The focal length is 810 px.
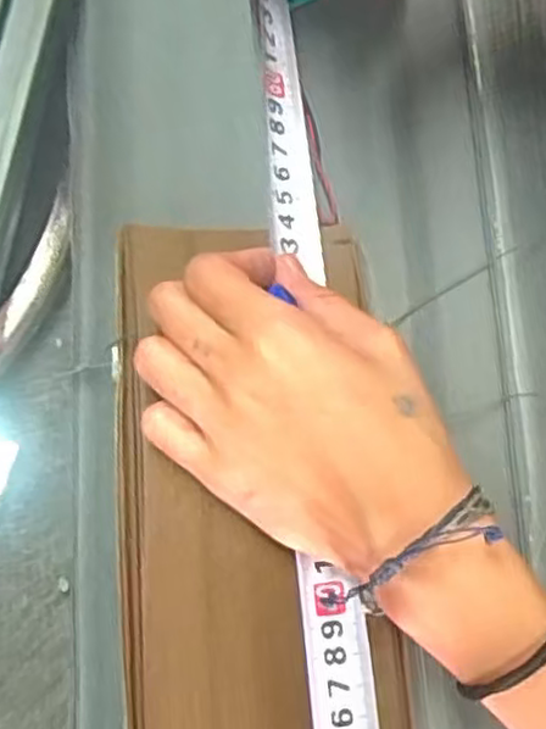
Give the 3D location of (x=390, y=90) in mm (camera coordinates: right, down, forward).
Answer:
(50, -112, 343)

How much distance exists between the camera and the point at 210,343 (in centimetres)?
25.5

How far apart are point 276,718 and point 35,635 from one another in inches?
3.80

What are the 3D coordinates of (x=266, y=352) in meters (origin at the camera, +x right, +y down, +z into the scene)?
(-0.002, -0.003, 0.243)

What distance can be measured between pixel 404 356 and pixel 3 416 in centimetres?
15.3

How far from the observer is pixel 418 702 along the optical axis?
264 mm

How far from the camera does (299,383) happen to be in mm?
241

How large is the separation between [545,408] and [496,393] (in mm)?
21

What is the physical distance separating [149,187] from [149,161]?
12mm

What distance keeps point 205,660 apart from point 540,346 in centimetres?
16.7

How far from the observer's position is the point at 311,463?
243 mm

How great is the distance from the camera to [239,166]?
33.7cm

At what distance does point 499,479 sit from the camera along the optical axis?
0.922 feet

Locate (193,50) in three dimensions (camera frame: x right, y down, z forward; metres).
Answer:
(-0.032, -0.130, 0.351)

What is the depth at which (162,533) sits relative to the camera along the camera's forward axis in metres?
0.269

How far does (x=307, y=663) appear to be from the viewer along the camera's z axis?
0.860 ft

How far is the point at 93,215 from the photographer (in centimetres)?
32.2

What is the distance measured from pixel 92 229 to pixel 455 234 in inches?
5.56
